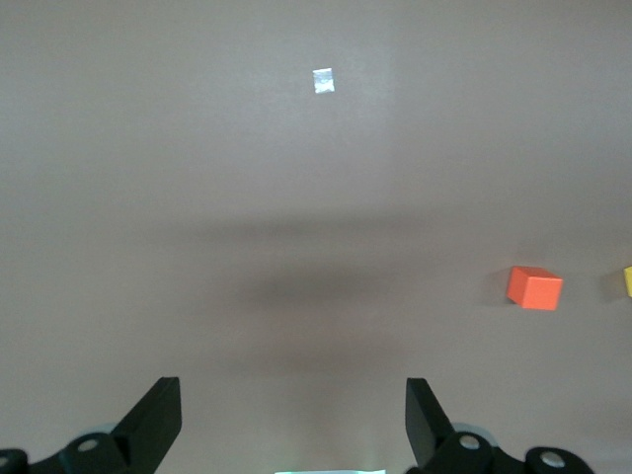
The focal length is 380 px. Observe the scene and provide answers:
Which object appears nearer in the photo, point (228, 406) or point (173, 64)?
point (173, 64)

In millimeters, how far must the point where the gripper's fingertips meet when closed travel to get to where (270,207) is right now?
407

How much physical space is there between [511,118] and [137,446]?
0.574 meters

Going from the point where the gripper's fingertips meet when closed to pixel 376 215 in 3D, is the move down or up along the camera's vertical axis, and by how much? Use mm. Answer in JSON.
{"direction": "up", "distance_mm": 99}

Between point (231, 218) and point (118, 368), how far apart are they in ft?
1.018

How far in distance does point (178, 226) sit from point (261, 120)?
193 mm

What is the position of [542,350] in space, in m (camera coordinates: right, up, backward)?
(0.363, -0.177, -0.616)

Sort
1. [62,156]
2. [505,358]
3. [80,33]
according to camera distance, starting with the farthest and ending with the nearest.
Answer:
[505,358] → [62,156] → [80,33]

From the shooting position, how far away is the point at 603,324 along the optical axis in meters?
0.608

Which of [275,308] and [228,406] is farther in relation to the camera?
[228,406]

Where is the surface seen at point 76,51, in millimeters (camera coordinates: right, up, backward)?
(-318, 248, -497)

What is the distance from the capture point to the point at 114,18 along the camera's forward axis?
0.488 metres

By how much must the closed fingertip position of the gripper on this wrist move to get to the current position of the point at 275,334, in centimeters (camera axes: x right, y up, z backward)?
(-5.9, -8.3, -43.3)

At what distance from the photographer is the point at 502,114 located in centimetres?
52.8

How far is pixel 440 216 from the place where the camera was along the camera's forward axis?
56.0 centimetres

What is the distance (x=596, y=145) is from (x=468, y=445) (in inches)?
23.53

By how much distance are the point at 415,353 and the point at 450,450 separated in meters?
0.537

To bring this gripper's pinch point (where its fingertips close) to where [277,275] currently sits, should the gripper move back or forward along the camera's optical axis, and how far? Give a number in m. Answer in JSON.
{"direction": "forward", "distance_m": 0.411}

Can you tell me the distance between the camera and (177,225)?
55.4cm

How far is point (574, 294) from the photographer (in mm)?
595

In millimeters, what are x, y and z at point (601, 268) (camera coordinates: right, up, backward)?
(436, -42, -585)

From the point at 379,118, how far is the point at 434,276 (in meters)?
0.249

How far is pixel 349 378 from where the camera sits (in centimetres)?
61.9

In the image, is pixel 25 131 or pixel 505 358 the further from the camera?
pixel 505 358

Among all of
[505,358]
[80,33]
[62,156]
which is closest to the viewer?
[80,33]

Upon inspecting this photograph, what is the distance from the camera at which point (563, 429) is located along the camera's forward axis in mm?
652

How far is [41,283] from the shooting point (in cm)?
57.0
